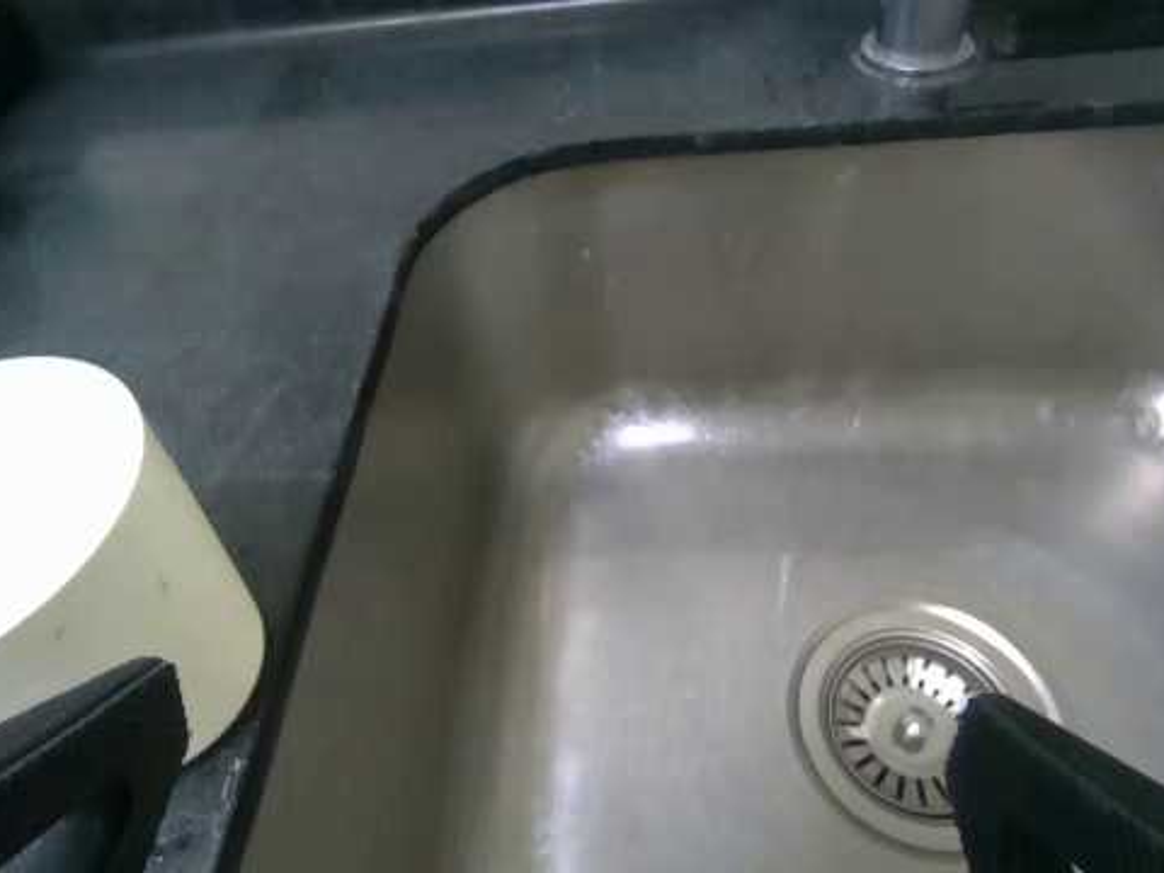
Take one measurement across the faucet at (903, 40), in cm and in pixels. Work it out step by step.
Real size ≈ 4.7 cm
Edges: (864, 40), (971, 40)
Size in the image = 971 − 864 = 107 px
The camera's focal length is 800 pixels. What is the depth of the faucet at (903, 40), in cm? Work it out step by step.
Depth = focal length × real size / size in the image = 800 × 4.7 / 107 = 35.1 cm
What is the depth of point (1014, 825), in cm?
8.5
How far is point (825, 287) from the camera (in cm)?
40.7
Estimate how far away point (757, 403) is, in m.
0.47
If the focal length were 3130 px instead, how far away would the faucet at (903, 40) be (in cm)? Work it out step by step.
Depth = focal length × real size / size in the image = 3130 × 4.7 / 107 = 137.5 cm
